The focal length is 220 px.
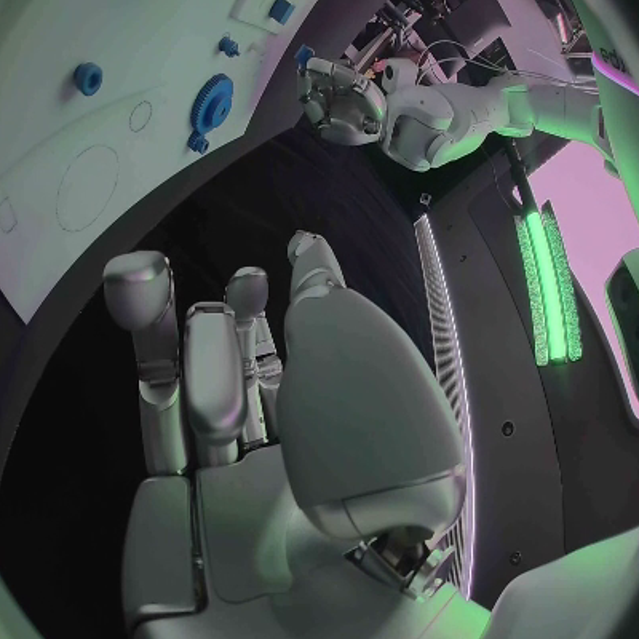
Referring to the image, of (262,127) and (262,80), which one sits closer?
(262,80)

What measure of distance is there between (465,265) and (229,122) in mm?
2329

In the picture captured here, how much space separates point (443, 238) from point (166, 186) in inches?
108.69

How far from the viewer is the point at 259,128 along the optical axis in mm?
392

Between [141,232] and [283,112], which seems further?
[283,112]

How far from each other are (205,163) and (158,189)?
0.10 m

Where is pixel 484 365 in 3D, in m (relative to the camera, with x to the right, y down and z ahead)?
(1.303, 0.288, 1.397)

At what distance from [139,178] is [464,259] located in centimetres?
249.6

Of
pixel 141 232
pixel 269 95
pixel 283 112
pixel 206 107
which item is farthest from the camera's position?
pixel 283 112

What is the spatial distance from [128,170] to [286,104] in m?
0.45

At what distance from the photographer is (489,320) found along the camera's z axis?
1.48m

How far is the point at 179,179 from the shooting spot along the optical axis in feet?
0.80

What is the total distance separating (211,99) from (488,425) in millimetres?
1861

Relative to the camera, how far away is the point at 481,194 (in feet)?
6.45

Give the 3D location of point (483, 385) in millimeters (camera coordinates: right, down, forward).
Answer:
(1256, 406, 1348)

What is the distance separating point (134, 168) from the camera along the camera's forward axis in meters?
0.13

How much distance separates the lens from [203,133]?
0.613 feet

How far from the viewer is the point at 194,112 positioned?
0.16 m

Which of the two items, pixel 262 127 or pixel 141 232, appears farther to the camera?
pixel 262 127

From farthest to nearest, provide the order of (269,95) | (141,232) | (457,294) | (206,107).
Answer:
1. (457,294)
2. (269,95)
3. (141,232)
4. (206,107)

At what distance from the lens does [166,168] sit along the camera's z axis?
0.599 feet

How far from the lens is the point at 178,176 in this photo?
23.7 cm

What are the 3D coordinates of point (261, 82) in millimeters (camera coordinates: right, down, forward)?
(-84, -291, 242)
